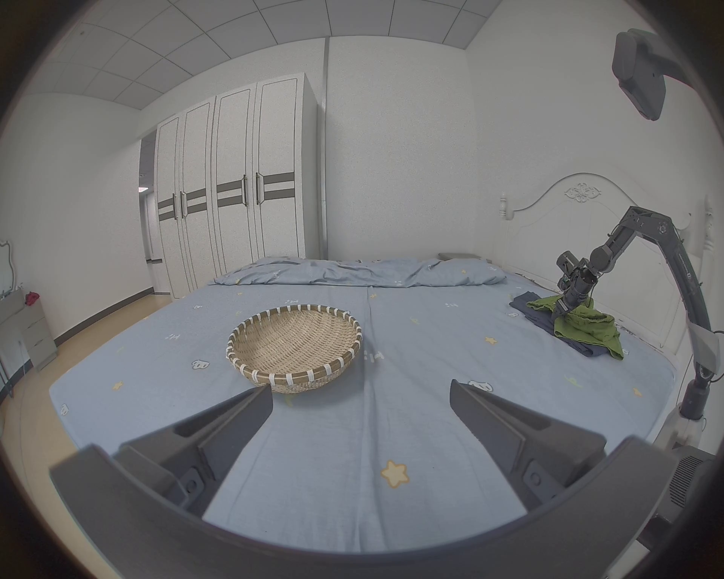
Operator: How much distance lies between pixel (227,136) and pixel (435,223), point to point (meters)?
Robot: 1.986 m
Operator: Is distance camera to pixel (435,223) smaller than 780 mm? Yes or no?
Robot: No
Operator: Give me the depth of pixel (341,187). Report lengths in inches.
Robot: 67.6 in
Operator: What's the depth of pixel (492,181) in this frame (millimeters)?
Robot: 1384 mm
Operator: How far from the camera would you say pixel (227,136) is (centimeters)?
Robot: 108.5 cm
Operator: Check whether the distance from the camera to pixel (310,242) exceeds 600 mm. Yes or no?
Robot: Yes
